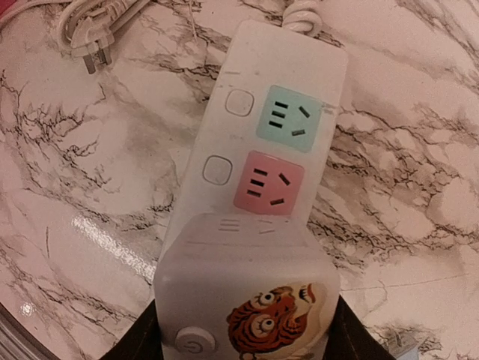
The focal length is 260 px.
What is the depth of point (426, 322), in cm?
17.0
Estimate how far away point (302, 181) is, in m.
0.146
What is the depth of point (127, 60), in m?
0.181
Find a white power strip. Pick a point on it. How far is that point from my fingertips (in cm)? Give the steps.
Where the fingertips would meet: at (236, 309), depth ≈ 9.4 cm
White power strip: at (273, 65), depth ≈ 14.7 cm
Forward = object depth − fingertip depth = 14.7 − 9.4 = 5.3 cm
Right of the fingertips ≈ 2.3 cm
Down from the fingertips ≈ -12.1 cm
Straight-line distance = √(forward² + right² + down²) = √(5.3² + 2.3² + (-12.1)²) = 13.4 cm
